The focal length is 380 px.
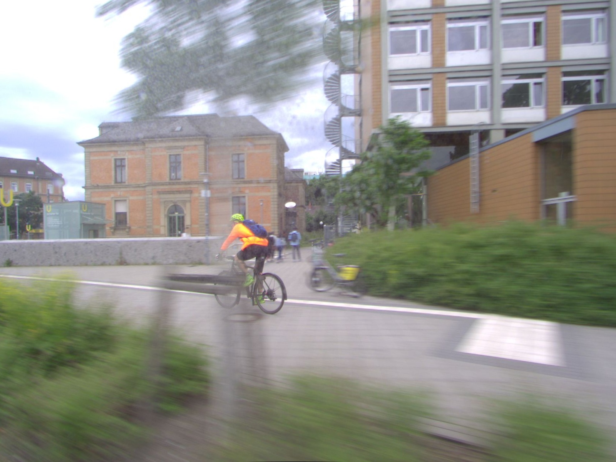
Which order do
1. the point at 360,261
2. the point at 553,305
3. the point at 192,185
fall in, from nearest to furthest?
1. the point at 553,305
2. the point at 360,261
3. the point at 192,185

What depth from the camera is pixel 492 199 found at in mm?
17583

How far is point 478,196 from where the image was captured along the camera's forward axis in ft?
60.6

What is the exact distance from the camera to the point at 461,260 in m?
7.30

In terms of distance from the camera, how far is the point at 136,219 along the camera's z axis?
1485 inches

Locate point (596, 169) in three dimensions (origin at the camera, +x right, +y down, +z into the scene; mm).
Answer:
(8934, -1836, 12167)

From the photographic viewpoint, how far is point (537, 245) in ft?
21.8

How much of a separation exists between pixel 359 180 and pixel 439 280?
1361cm

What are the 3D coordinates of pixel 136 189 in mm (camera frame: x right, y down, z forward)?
(-17514, -4003, 37780)

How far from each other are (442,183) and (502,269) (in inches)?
695

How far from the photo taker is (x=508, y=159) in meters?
16.4

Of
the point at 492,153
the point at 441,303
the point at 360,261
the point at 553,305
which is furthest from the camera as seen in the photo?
the point at 492,153

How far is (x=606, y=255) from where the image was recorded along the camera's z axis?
6.05 metres

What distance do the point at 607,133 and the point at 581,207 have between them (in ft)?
7.46

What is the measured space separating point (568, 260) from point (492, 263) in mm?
1086

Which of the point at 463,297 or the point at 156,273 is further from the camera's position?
the point at 156,273

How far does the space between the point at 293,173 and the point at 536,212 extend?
5540cm

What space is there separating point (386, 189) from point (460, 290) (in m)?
6.71

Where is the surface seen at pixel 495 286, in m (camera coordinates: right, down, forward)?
(3.05, 0.87, 6.30)

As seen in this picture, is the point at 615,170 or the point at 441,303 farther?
the point at 615,170

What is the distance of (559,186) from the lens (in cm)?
1475

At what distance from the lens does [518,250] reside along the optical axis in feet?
22.3

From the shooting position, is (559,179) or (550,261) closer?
(550,261)
